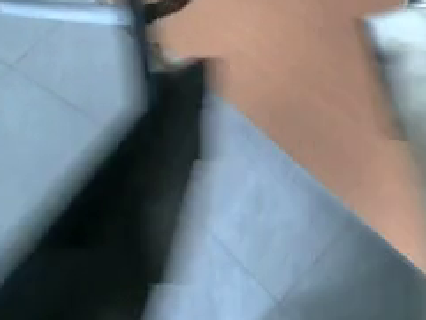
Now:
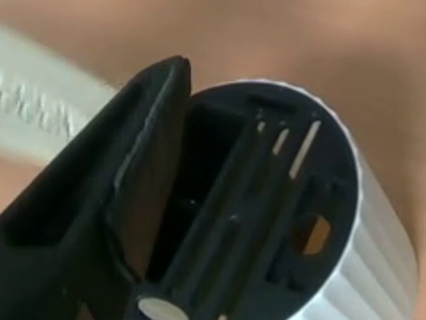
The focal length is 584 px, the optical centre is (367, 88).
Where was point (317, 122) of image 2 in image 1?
out of view
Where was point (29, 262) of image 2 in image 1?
on the gripper
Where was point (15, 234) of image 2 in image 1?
on the gripper
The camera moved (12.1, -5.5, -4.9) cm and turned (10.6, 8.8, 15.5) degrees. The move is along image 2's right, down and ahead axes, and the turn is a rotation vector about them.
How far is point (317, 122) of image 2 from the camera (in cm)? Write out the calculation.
In image 1: out of view, so can't triangulate
Depth by eye ≈ 31.5 cm
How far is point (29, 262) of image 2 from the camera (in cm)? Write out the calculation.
In image 1: it moves with the camera, so can't triangulate
Depth by eye ≈ 7.1 cm
